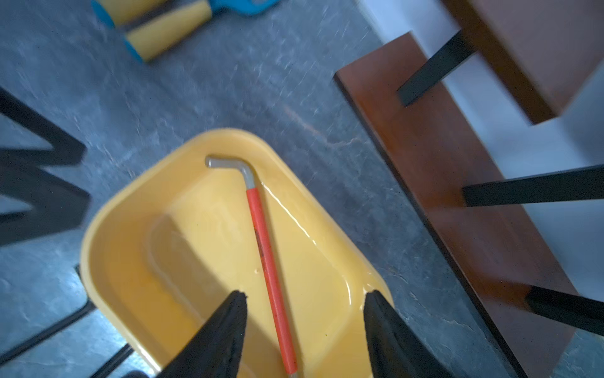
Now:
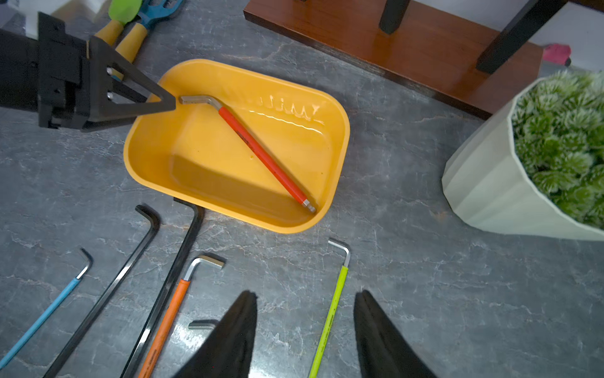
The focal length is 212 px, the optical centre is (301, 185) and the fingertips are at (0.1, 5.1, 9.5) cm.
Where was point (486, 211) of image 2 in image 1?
out of view
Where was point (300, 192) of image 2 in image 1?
[292, 357]
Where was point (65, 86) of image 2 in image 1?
out of view
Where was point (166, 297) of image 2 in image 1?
out of view
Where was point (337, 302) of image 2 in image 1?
out of view
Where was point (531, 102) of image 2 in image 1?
out of view
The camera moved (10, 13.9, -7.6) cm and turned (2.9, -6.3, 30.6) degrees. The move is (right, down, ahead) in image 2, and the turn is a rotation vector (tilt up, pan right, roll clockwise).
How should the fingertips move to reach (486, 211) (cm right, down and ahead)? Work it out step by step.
Match in image 1: out of view, so can't triangulate
Depth by eye ≈ 21.6 cm
Right of the camera ≈ 18.9 cm
Down from the camera ≈ 2.5 cm
From the fingertips = (right, down, depth) - fingertips = (18.9, 2.5, 21.6) - (0.1, 5.1, 9.5) = (18.8, -2.6, 12.1) cm
Would closing now pinch that exact spot? no
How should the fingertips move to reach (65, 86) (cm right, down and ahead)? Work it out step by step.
Match in image 1: out of view, so can't triangulate
Depth by eye ≈ 16.3 cm
Right of the camera ≈ -18.3 cm
Down from the camera ≈ -7.1 cm
From the fingertips = (right, down, depth) - fingertips = (-18.3, -7.1, 16.3) - (0.1, 5.1, 9.5) = (-18.4, -12.2, 6.8) cm
Would closing now pinch that exact spot? no
